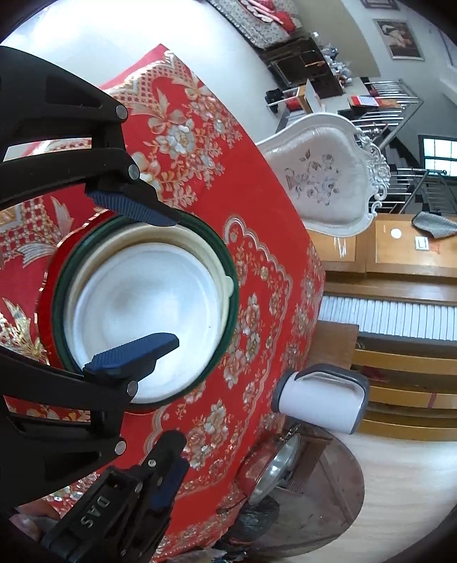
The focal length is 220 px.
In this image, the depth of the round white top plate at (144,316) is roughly 16.3 cm.
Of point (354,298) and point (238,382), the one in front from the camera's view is point (238,382).
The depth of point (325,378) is 46.5 cm.
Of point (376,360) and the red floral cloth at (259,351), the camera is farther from point (376,360).
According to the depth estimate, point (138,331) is 16.0 cm from the camera.
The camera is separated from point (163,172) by 23.3 cm.
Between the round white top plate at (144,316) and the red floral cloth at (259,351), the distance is 31.8 cm.
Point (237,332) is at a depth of 36.1 cm.
